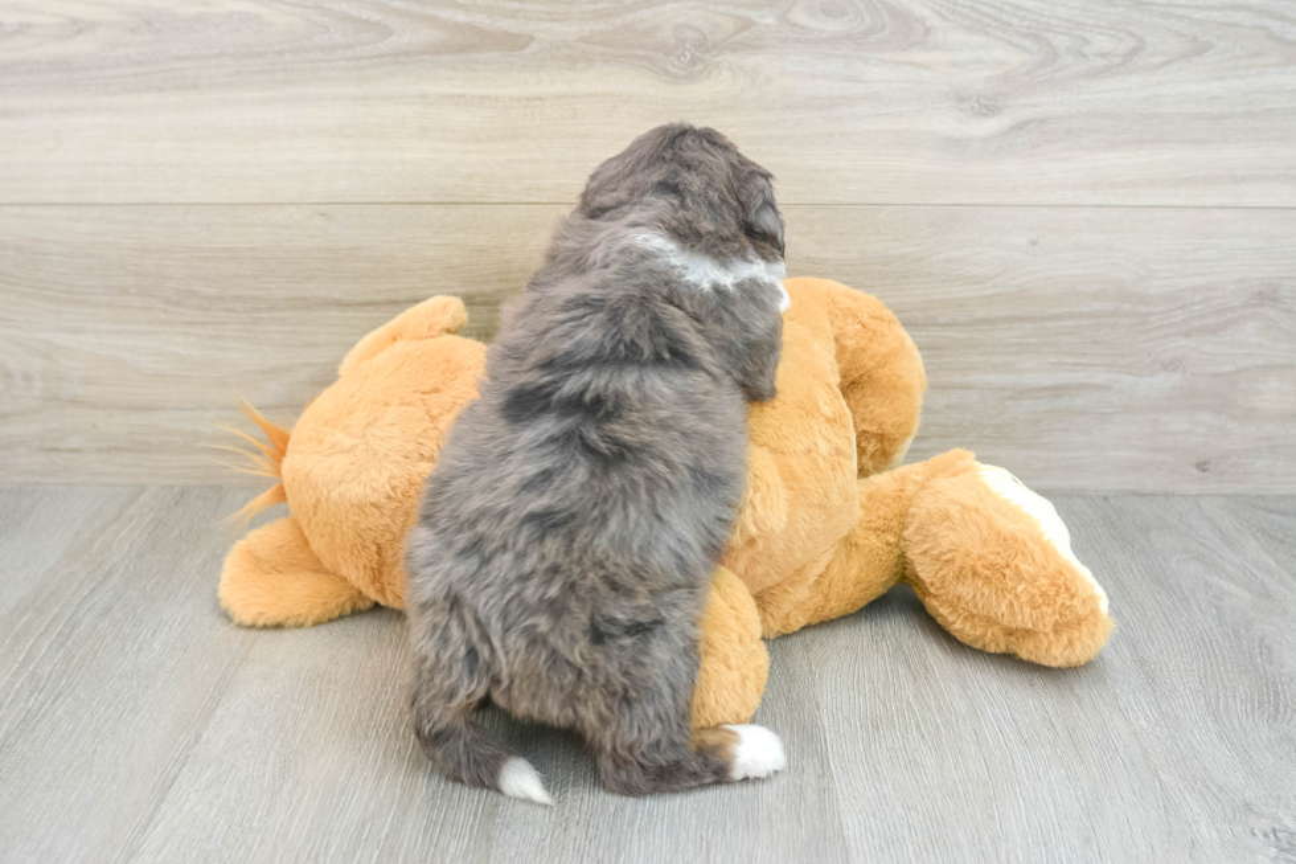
The straight-line distance between pixel <201, 602> and the puppy at pixel <602, 479> is three hundred fifty-six millimetres.
The puppy at pixel <602, 479> sits six hundred twenty-five millimetres from the camera.
In camera coordinates, pixel <888, 401> has a depth of seven hundred seventy-two millimetres.
